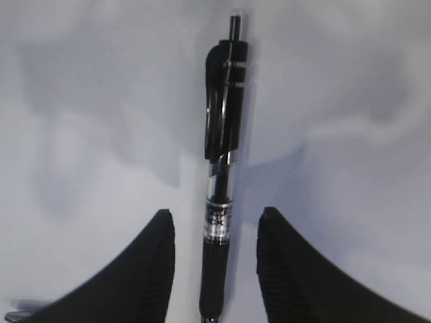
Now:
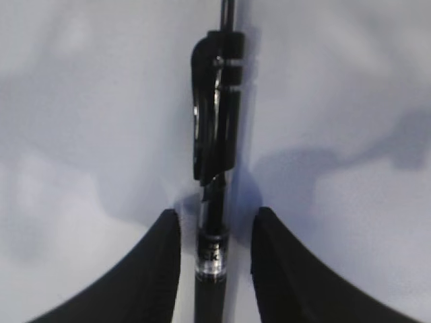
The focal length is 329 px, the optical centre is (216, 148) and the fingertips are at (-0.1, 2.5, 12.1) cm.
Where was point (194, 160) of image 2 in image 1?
[206, 143]
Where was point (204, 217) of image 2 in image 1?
[212, 189]
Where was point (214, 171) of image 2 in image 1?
[221, 152]
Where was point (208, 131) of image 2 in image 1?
[217, 119]
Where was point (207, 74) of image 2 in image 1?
[218, 73]
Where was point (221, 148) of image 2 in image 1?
[227, 133]
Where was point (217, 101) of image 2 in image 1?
[225, 95]
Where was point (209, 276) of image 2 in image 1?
[215, 238]
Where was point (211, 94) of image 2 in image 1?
[221, 89]
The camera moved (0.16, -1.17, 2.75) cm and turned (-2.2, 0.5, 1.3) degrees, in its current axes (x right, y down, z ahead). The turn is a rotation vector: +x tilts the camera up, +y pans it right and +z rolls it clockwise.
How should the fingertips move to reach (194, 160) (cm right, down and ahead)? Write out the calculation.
Same point in image 1: (206, 143)
Lens distortion: small
With the camera's turn undone = (206, 143) rotated by (2.2, -0.5, -1.3) degrees = (203, 131)
Disparity in y = 131 - 160 = -29 px
Pixels from centre = 131 - 148 = -17 px
Depth = (focal length * move down - pixels from centre * move ahead) / disparity = (329 * (-1.17) - (-17) * 2.75) / (-29) = (-384.93 - (-46.75)) / (-29) = -338.18 / (-29) = 11.7 cm
Right of the camera = (x - centre x) * depth / focal length = (194 - 216) * 11.7 / 329 = -0.8 cm
Down from the camera = (y - centre y) * depth / focal length = (160 - 148) * 11.7 / 329 = 0.4 cm
Offset = (right, down, depth) - fingertips = (-0.8, 0.4, 11.7) - (-0.1, 2.5, 12.1) = (-0.7, -2.1, -0.4) cm
Is that point where the fingertips would close? no
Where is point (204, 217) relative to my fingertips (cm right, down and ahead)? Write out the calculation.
Same point in image 1: (212, 189)
Lens distortion: small
With the camera's turn undone = (212, 189) rotated by (2.2, -0.5, -1.3) degrees = (210, 176)
Disparity in y = 176 - 217 = -41 px
Pixels from centre = 176 - 148 = 28 px
Depth = (focal length * move down - pixels from centre * move ahead) / disparity = (329 * (-1.17) - 28 * 2.75) / (-41) = (-384.93 - 77) / (-41) = -461.93 / (-41) = 11.3 cm
Right of the camera = (x - centre x) * depth / focal length = (204 - 216) * 11.3 / 329 = -0.4 cm
Down from the camera = (y - centre y) * depth / focal length = (217 - 148) * 11.3 / 329 = 2.4 cm
Offset = (right, down, depth) - fingertips = (-0.4, 2.4, 11.3) - (-0.1, 2.5, 12.1) = (-0.3, -0.1, -0.8) cm
Is that point where the fingertips would close? yes
